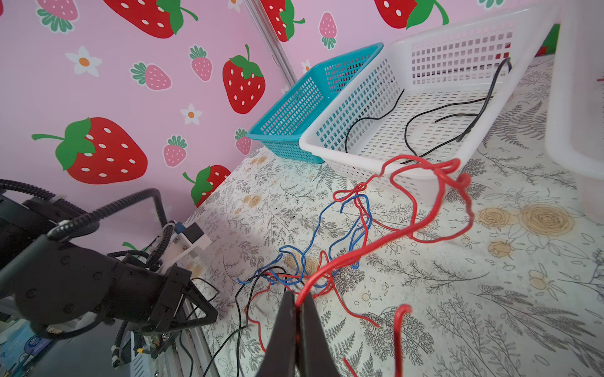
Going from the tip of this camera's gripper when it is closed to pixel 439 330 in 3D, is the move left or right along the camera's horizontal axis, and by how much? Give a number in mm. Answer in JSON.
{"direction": "right", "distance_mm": 143}

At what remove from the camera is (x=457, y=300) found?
0.221 meters

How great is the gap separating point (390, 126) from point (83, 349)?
0.848 m

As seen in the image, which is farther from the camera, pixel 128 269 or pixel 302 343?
pixel 128 269

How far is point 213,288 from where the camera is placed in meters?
0.415

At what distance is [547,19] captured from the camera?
0.270 m

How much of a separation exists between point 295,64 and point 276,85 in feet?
0.346

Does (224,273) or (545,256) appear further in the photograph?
(224,273)

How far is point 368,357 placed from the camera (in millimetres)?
227

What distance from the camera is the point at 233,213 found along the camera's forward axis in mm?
560

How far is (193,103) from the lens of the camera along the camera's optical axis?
693 mm

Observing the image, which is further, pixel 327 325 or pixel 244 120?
pixel 244 120

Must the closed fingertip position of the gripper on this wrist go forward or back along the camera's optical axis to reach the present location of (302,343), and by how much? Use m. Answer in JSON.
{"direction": "back", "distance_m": 0.027}

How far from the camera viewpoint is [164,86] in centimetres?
63.6

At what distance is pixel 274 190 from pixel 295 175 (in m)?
0.065

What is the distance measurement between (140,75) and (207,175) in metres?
0.329

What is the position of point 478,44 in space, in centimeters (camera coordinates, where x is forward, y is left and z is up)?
(37.5, -31.9, 23.1)

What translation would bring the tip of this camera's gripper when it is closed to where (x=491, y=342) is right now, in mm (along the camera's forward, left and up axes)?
(96, -175, -84)

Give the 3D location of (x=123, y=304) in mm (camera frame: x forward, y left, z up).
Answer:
(252, 209, -136)

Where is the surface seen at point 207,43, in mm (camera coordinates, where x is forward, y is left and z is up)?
(689, 296, 428)

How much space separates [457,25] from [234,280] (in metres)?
0.605

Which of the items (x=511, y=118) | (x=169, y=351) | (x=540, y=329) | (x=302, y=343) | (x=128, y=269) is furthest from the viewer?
(x=169, y=351)

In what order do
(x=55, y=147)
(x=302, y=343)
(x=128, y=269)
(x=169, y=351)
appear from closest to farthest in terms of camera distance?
(x=302, y=343)
(x=128, y=269)
(x=169, y=351)
(x=55, y=147)

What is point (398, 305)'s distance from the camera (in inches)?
9.60

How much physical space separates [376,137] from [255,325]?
0.394 metres

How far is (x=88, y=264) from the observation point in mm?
198

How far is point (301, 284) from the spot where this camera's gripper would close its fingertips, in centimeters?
24.7
